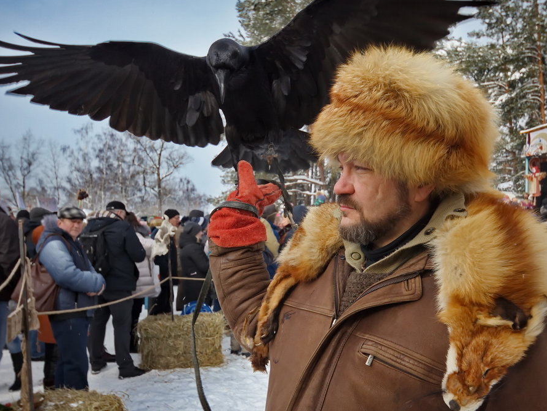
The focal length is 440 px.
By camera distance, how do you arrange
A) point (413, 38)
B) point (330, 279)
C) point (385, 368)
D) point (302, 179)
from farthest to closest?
1. point (302, 179)
2. point (413, 38)
3. point (330, 279)
4. point (385, 368)

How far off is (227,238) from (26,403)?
2.27 metres

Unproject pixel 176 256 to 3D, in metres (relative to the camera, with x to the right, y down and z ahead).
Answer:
(-1.49, 0.78, 6.73)

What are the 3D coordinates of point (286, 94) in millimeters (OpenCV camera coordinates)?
(73, -636, 2491)

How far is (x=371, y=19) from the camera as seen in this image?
209cm

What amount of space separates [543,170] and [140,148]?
42.3ft

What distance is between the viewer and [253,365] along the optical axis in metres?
1.56

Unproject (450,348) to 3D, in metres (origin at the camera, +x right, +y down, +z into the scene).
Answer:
(0.38, 0.31, 0.97)

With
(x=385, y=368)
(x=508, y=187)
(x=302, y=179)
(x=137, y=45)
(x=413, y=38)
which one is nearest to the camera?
(x=385, y=368)

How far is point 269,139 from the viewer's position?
2.59 meters

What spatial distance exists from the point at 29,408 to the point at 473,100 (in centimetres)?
316

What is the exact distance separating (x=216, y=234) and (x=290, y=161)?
1225 millimetres

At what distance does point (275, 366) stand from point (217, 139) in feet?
5.93

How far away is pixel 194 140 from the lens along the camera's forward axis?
2.80 m

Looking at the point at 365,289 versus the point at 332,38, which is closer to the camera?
the point at 365,289

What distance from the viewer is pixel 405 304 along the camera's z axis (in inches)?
43.6

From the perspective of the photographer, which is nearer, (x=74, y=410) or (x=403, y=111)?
(x=403, y=111)

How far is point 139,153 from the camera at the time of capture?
13962mm

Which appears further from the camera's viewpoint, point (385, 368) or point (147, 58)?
point (147, 58)

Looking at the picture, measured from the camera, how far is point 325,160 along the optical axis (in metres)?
1.39

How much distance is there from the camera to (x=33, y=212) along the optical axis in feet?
17.6

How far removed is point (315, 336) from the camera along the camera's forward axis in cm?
124

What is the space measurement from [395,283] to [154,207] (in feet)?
144
